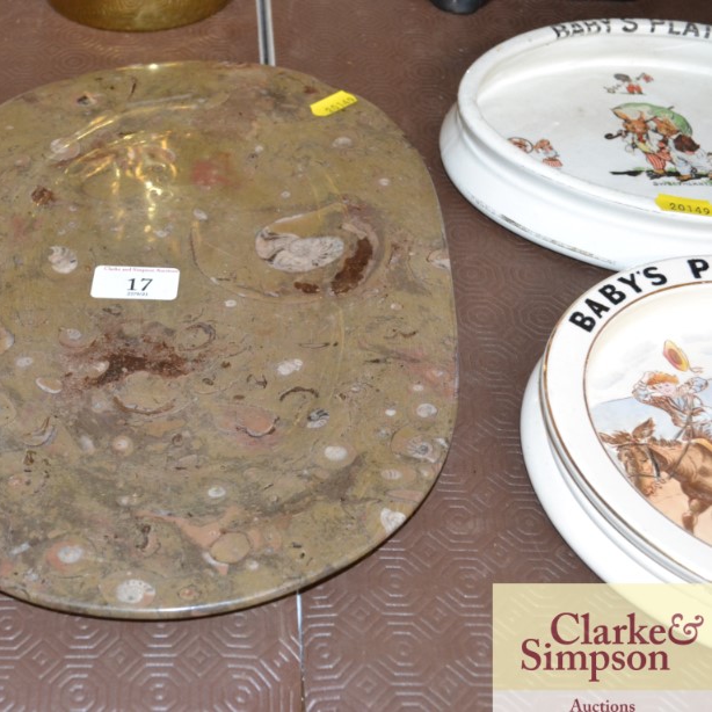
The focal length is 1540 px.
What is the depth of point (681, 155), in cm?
75.9
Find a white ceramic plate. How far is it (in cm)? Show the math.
Location: (638, 405)
Endpoints: (626, 273), (652, 556)
Apparent size = sqrt((652 - 626)**2 + (556 - 273)**2) = 284 px
True size ~ 12.0 cm
Depth = focal length * true size / apparent size = 1540 * 12.0 / 284 = 65.1 cm
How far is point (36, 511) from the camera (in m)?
0.615
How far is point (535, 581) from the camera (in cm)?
63.5
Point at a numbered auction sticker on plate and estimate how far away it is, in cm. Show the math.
Location: (135, 282)
Endpoints: (92, 282), (176, 283)
Apparent size = sqrt((176 - 92)**2 + (283 - 282)**2) = 84 px
True size ~ 3.8 cm
Depth = focal length * true size / apparent size = 1540 * 3.8 / 84 = 69.7 cm
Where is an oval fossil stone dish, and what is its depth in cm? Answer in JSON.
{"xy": [168, 341], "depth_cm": 67.4}
